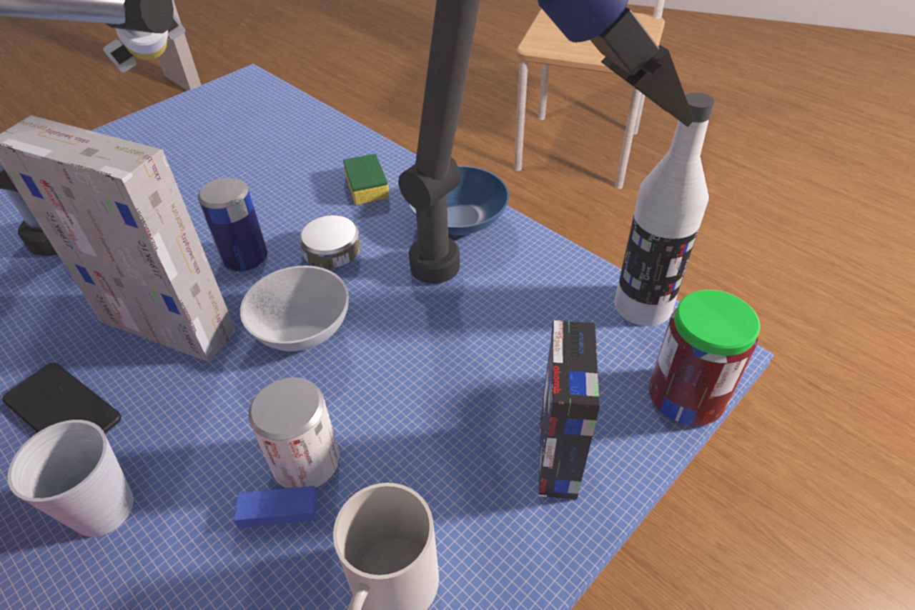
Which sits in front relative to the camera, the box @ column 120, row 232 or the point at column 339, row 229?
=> the box @ column 120, row 232
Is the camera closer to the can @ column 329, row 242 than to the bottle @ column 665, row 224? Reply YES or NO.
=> NO
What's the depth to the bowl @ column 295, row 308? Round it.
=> 87 cm
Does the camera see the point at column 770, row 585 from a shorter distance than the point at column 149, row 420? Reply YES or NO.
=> NO
